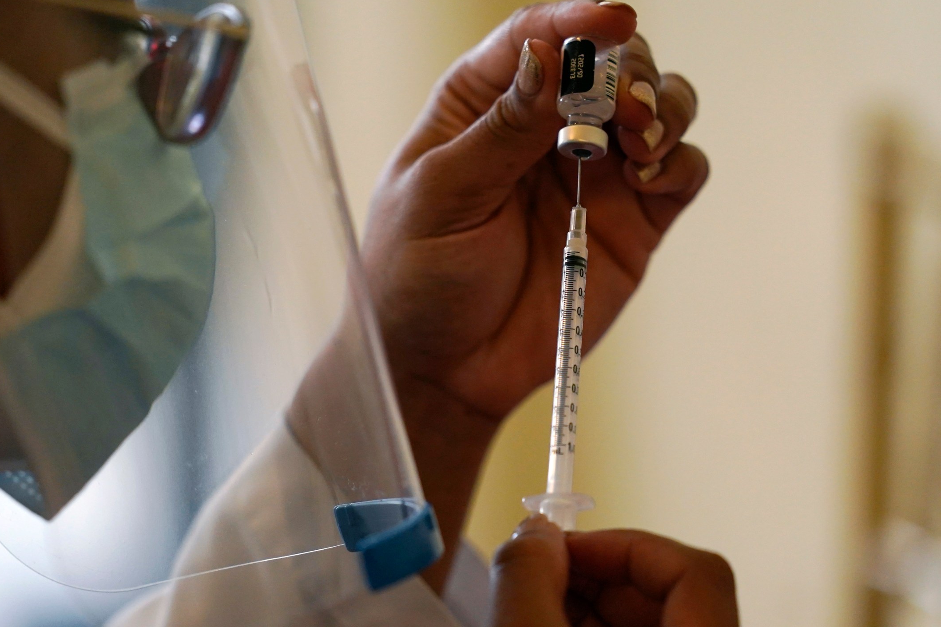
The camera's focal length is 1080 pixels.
Q1. What's your best estimate of how long the syringe barrel is?
A1. Approximately 89 millimeters

Q2. Width across the vaccine vial at (586, 96), please.
A2. Approximately 17 millimeters

Q3. The vaccine vial at (586, 96) — how long is it?
A3. Approximately 36 millimeters

Q4. How much is the width of the syringe barrel?
A4. Approximately 8 millimeters

Q5. How far from the vaccine vial at (586, 96) is the syringe barrel at (567, 360)?
A5. Approximately 82 millimeters

